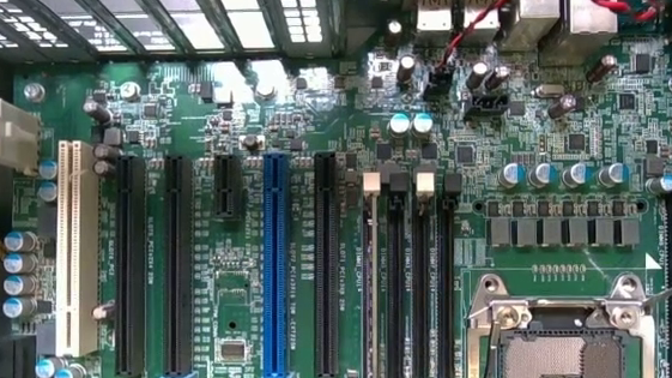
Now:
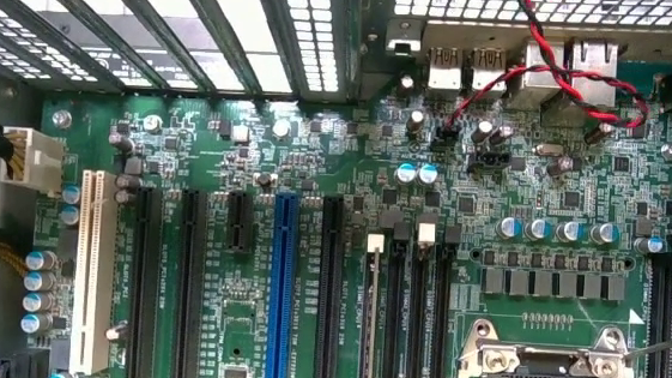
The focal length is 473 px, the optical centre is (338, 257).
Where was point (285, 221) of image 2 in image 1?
[275, 182]
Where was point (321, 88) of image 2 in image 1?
[304, 38]
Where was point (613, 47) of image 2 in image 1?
out of view
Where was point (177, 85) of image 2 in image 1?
[154, 48]
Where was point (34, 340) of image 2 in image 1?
[18, 326]
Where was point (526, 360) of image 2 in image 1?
[539, 314]
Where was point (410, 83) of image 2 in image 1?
[398, 28]
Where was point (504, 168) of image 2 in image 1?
[503, 113]
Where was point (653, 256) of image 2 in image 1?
[666, 196]
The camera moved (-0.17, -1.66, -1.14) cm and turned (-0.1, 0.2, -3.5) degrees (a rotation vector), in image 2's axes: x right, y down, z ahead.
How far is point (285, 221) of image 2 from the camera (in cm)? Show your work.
In image 1: (275, 182)
Lens distortion: small
Without the rotation = (275, 182) rotated by (0.1, -0.2, 3.5) degrees = (278, 177)
Shift in y = 177 - 221 = -44 px
Pixels from centre = 177 - 257 = -80 px
Depth = (focal length * move down - pixels from centre * move ahead) / shift = (473 * (-1.66) - (-80) * (-1.14)) / (-44) = (-785.18 - 91.2) / (-44) = -876.38 / (-44) = 19.9 cm
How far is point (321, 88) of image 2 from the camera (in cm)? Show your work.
In image 1: (304, 38)
Lens distortion: small
Without the rotation = (304, 38) rotated by (0.1, -0.2, 3.5) degrees = (316, 35)
Shift in y = 35 - 88 = -53 px
Pixels from centre = 35 - 257 = -222 px
Depth = (focal length * move down - pixels from centre * move ahead) / shift = (473 * (-1.66) - (-222) * (-1.14)) / (-53) = (-785.18 - 253.08) / (-53) = -1038.26 / (-53) = 19.6 cm
